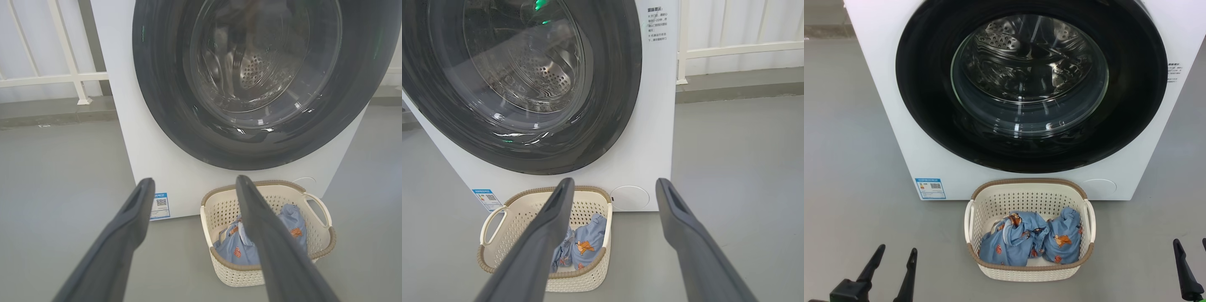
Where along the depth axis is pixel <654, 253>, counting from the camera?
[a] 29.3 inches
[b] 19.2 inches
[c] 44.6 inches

[b] 19.2 inches

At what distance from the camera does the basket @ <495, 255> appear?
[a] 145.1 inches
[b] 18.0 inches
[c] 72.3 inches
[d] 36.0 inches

[b] 18.0 inches

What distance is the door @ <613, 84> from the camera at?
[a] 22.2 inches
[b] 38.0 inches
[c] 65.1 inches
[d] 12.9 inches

[d] 12.9 inches

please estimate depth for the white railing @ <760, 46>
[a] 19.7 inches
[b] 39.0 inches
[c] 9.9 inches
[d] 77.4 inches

[b] 39.0 inches

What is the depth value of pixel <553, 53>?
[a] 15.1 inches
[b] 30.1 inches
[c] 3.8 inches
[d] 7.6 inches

[a] 15.1 inches

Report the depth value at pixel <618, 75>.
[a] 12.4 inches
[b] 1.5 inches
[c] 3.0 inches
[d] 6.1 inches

[a] 12.4 inches

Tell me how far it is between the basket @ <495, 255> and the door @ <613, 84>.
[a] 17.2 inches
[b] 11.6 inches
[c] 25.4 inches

[a] 17.2 inches

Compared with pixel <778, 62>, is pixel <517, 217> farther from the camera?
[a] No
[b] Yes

[a] No

